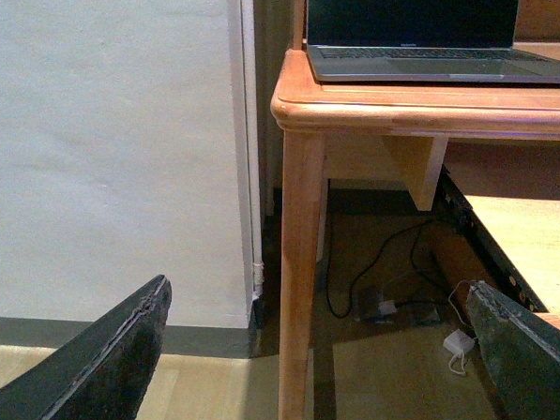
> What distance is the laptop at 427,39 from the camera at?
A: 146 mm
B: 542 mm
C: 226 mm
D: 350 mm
B
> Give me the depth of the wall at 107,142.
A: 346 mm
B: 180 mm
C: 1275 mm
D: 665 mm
D
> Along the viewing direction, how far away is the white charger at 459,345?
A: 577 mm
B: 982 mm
B
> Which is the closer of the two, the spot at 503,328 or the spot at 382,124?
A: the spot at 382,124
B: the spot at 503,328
B
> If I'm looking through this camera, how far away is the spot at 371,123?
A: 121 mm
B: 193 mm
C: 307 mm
C
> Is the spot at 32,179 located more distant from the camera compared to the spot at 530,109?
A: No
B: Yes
B
